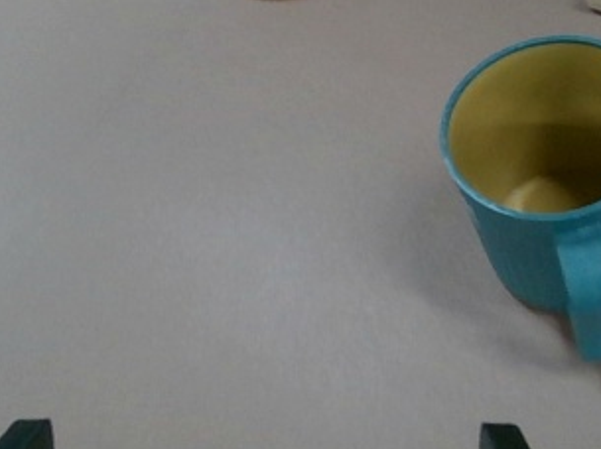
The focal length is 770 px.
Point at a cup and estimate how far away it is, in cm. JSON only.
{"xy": [554, 128], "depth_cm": 34.2}
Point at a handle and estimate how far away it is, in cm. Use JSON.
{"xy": [586, 253], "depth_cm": 26.3}
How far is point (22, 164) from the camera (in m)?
0.528
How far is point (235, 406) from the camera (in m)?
0.372
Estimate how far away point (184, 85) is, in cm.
51.2
